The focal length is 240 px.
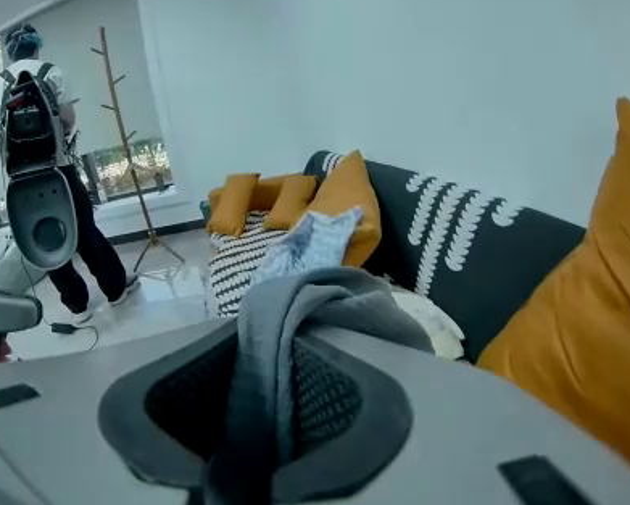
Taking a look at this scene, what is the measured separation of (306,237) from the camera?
590 millimetres

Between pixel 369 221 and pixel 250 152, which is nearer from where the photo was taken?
pixel 369 221

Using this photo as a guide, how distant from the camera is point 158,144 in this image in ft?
5.692

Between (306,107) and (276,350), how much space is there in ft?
4.883

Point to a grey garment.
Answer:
(279,313)

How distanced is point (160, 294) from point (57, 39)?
8.406 ft

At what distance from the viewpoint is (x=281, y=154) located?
6.462 ft

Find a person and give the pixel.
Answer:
(91,237)

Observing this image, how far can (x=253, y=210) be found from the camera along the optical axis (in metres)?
1.252

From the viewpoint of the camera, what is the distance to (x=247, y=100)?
1675 millimetres

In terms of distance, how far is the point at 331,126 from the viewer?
1.084 meters

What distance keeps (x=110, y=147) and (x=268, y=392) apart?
2.559m

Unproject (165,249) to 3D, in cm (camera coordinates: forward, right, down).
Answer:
(176.2, -120.7, 1.5)

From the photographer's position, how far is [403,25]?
1.561 ft

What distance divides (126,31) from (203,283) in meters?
2.259

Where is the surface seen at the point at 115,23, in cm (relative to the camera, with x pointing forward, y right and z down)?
(104.8, -166.5, -192.5)

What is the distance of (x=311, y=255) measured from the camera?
0.561 m

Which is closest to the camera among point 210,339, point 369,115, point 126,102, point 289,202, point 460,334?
point 210,339

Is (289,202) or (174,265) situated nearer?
(289,202)
